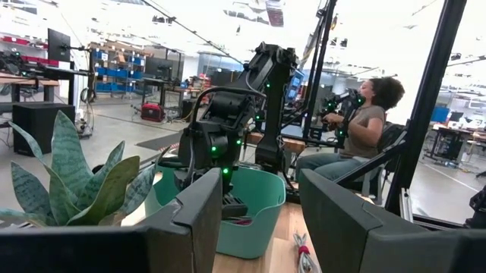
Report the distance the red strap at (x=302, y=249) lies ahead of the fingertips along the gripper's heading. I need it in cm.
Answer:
28.0
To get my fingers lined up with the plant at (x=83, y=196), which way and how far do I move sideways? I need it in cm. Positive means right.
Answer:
-19.2
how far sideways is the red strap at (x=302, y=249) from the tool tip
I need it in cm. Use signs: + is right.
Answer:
10.2
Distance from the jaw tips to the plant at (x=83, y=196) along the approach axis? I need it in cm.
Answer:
13.9
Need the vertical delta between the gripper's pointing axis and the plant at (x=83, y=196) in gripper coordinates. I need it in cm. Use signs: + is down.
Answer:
10.0
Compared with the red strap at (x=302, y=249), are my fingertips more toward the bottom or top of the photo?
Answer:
top
